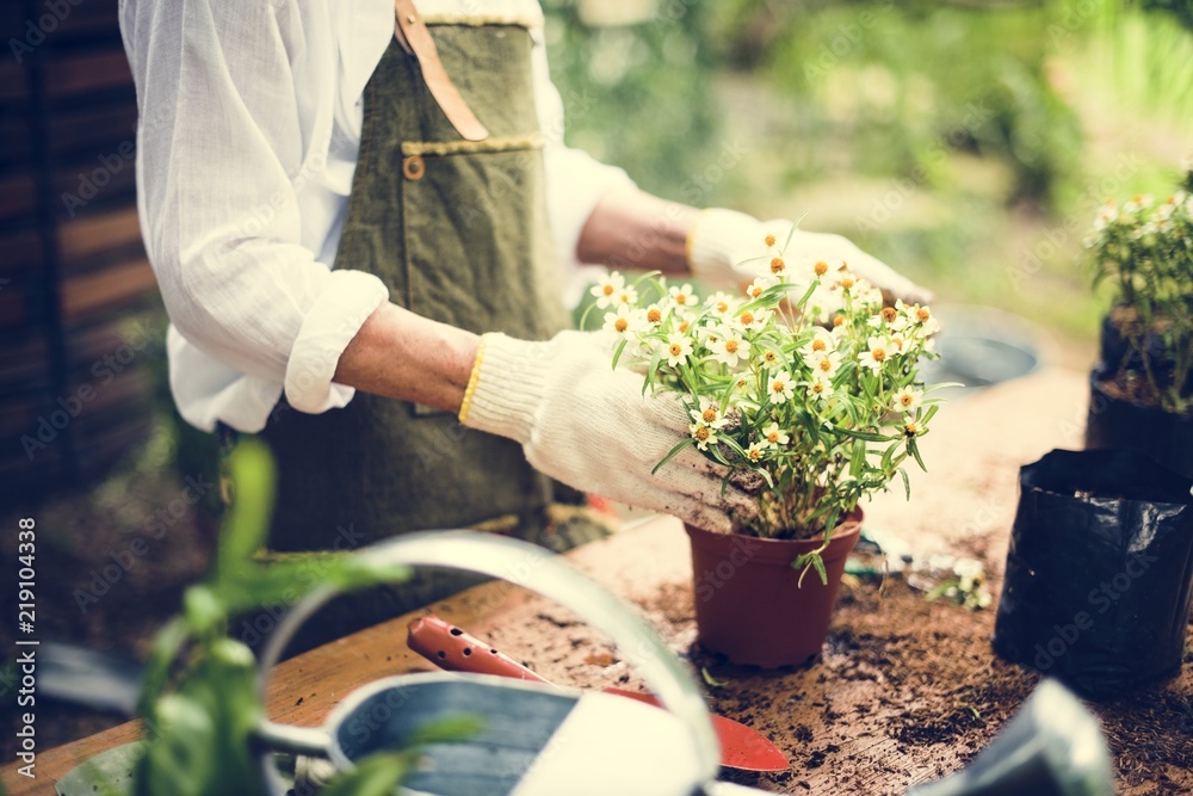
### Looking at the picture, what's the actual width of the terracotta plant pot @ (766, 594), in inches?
Close to 4 inches.

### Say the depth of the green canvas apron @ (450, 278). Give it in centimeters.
117 centimeters from the camera.

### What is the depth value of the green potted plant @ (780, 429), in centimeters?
98 centimeters.

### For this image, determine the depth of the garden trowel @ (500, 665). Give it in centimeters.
Estimated at 96 centimeters.

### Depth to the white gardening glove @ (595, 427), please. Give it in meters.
Its depth is about 1.03 meters.

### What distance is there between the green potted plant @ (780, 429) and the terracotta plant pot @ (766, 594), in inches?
Close to 5 inches.

